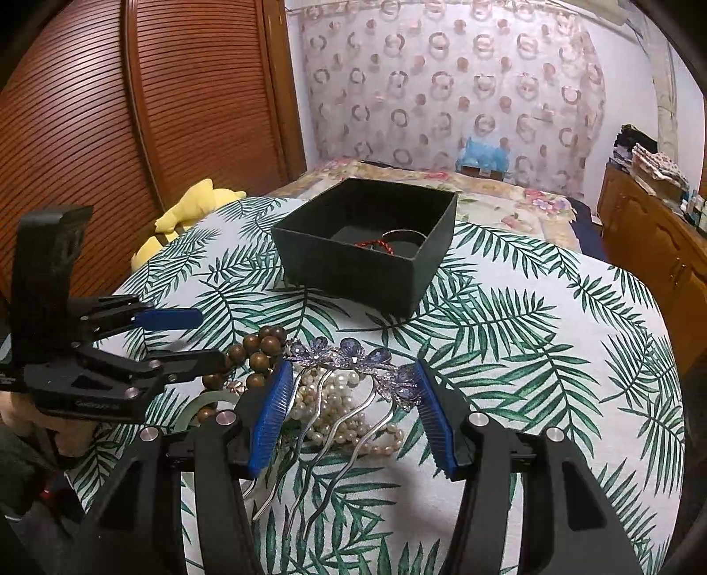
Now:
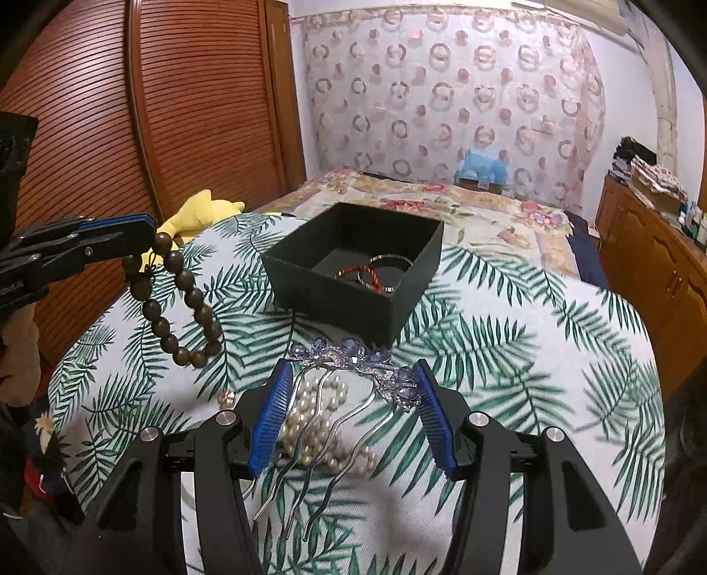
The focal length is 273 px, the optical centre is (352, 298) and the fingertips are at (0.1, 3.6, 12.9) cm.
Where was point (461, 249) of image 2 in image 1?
[473, 224]
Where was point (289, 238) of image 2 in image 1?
[299, 210]
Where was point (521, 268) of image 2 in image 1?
[534, 243]
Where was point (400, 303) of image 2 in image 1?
[420, 271]
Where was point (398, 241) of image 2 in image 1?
[409, 218]
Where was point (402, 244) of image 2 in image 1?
[414, 221]
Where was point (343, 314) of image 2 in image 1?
[360, 285]
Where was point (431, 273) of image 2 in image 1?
[446, 246]
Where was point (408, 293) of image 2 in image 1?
[427, 261]
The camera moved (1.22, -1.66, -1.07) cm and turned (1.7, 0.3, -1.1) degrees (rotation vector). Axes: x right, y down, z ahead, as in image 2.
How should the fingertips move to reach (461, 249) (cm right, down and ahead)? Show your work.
In image 1: (473, 224)
Lens distortion: too large to triangulate
Estimated depth ≈ 31.2 cm
Right of the camera ≈ 13.4 cm
Down from the camera ≈ -6.0 cm
Offset = (right, down, depth) − fingertips = (13.4, -6.0, 31.2) − (0.1, 3.6, 12.9) = (13.3, -9.6, 18.3) cm
Is that point where the fingertips would close? no
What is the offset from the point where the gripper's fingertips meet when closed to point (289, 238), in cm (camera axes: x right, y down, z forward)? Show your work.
In image 1: (299, 210)
Lens distortion: too large to triangulate
Estimated depth ≈ 25.7 cm
Right of the camera ≈ -6.2 cm
Down from the camera ≈ -5.9 cm
Offset = (right, down, depth) − fingertips = (-6.2, -5.9, 25.7) − (0.1, 3.6, 12.9) = (-6.3, -9.5, 12.8) cm
Is that point where the fingertips would close? no
